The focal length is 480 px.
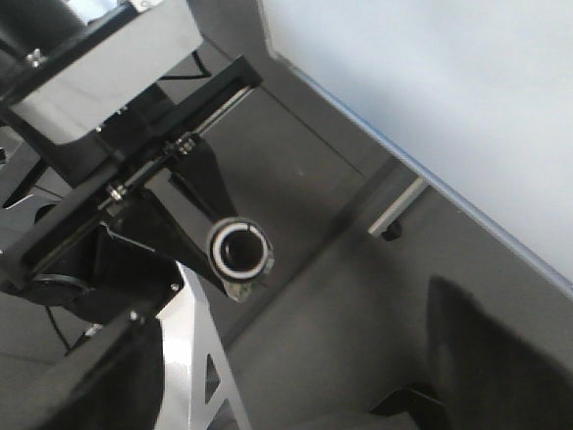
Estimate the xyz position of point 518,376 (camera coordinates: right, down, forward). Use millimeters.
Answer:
(36, 25, 77)

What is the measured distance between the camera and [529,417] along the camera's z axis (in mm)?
71

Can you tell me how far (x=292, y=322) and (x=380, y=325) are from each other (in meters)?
0.273

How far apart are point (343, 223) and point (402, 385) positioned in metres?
0.453

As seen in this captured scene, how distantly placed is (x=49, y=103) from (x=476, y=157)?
364 mm

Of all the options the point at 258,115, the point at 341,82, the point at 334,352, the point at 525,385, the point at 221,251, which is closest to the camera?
the point at 525,385

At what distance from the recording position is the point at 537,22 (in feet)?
0.974

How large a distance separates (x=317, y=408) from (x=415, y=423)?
369mm

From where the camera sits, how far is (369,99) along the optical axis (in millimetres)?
564

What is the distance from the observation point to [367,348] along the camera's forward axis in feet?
3.975

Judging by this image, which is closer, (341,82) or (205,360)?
(205,360)

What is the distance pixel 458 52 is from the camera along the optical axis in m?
0.376

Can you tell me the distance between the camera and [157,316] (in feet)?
1.893

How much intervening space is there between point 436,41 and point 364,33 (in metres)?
0.116

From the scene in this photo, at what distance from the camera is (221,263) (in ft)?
0.623

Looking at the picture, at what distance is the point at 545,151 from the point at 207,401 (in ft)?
1.342

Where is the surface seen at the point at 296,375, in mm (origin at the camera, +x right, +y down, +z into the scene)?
(27, 426, 1306)

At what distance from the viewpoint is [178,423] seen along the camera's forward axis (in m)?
0.515

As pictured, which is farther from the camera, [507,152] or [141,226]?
[507,152]

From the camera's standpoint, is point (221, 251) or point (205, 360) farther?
point (205, 360)

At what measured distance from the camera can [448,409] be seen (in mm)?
105

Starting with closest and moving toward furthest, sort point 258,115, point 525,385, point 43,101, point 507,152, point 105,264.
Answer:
1. point 525,385
2. point 43,101
3. point 507,152
4. point 105,264
5. point 258,115

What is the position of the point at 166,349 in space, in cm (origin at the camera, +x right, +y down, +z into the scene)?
(-13.5, 15.2, 55.3)
